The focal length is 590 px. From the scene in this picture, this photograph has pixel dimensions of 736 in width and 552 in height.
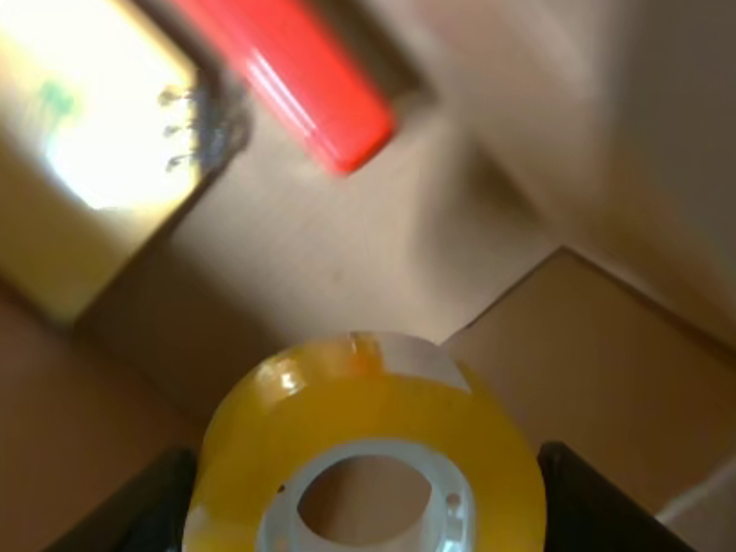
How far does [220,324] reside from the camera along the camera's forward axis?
0.187 metres

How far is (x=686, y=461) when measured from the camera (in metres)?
0.103

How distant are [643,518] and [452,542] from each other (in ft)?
0.101

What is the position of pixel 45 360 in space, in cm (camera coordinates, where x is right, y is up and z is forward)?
(-9.0, -2.4, 16.0)

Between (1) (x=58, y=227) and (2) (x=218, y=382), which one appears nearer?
(1) (x=58, y=227)

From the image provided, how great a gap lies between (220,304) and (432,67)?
0.314ft

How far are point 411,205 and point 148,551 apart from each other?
0.128 m

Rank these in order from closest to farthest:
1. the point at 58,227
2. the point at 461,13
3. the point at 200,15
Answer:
the point at 461,13, the point at 200,15, the point at 58,227

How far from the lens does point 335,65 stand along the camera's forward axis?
131mm

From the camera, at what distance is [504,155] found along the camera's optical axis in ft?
0.540

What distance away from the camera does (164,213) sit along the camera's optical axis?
16.2 centimetres

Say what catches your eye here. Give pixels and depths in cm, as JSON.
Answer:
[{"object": "marker", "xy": [281, 54], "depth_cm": 13.0}, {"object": "yellow tape roll", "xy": [362, 441], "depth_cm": 7.9}, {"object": "box floor", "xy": [632, 387], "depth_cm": 12.4}, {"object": "notepad", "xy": [38, 135], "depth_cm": 15.5}]

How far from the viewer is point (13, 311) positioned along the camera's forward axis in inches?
6.41

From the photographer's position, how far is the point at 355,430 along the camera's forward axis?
7.8 centimetres

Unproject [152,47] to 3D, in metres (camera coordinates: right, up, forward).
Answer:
(-0.056, 0.059, 0.150)

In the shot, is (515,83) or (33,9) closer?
(515,83)

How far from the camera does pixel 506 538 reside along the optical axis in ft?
0.269
